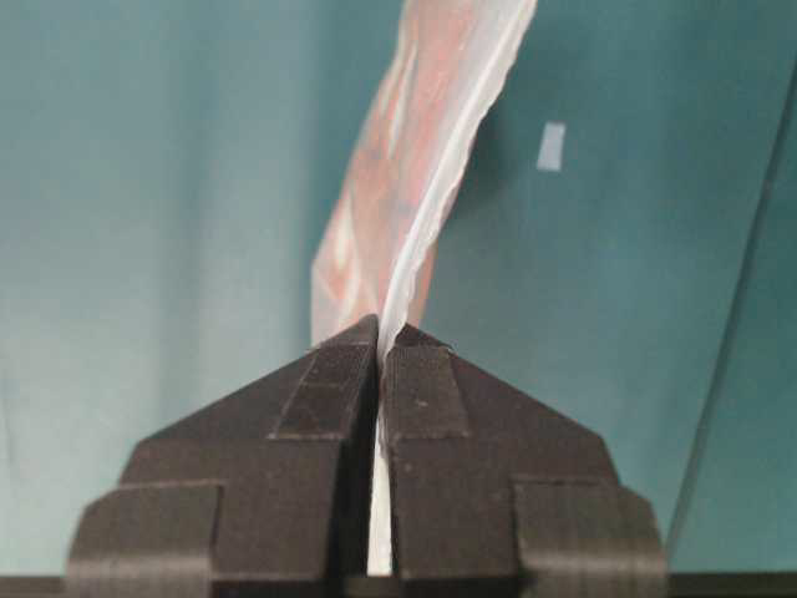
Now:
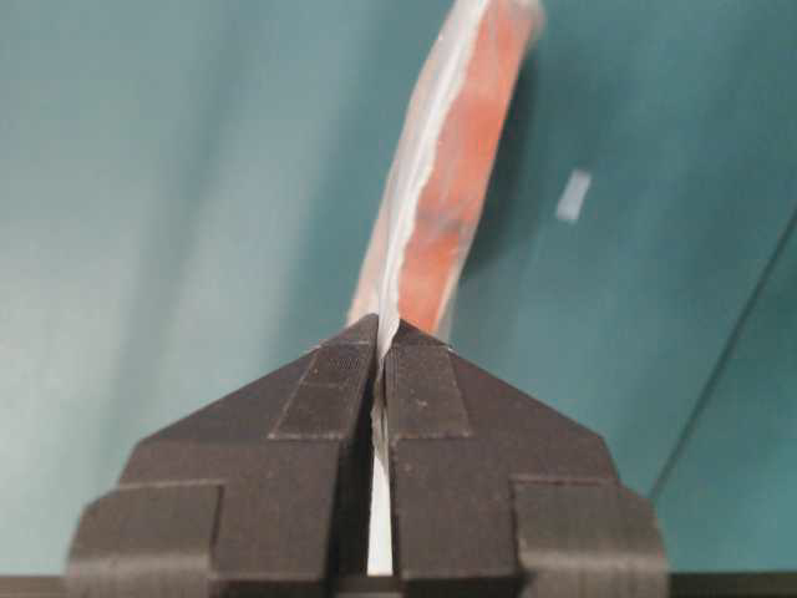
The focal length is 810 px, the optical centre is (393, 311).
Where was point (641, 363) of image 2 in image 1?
[655, 305]
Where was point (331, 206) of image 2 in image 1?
[317, 201]
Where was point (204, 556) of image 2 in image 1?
on the gripper
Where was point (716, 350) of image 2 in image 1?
[731, 279]
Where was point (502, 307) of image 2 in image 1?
[502, 271]
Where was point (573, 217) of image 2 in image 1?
[555, 167]
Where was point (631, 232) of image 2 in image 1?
[618, 173]
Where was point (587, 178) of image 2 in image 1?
[561, 128]
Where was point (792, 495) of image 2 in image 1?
out of view
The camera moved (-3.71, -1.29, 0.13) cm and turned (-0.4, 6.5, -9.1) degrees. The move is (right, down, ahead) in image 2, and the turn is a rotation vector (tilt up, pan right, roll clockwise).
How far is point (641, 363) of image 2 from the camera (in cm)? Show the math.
In image 1: (655, 305)
Lens distortion: small
Corrected for the turn = (655, 305) rotated by (0.4, -6.5, 9.1) degrees = (555, 333)
Shift in x = 555 − 641 = -86 px
Pixels from centre = 555 − 393 = 162 px
Depth = (focal length × move right − pixels from centre × move ahead) / shift = (810 × (-3.71) − 162 × 0.13) / (-86) = (-3005.1 − 21.06) / (-86) = -3026.16 / (-86) = 35.2 cm
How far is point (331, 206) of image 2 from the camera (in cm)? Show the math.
In image 1: (317, 201)
Lens distortion: small
Corrected for the turn = (317, 201) rotated by (0.4, -6.5, 9.1) degrees = (242, 175)
Shift in x = 242 − 331 = -89 px
Pixels from centre = 242 − 393 = -151 px
Depth = (focal length × move right − pixels from centre × move ahead) / shift = (810 × (-3.71) − (-151) × 0.13) / (-89) = (-3005.1 − (-19.63)) / (-89) = -2985.47 / (-89) = 33.5 cm
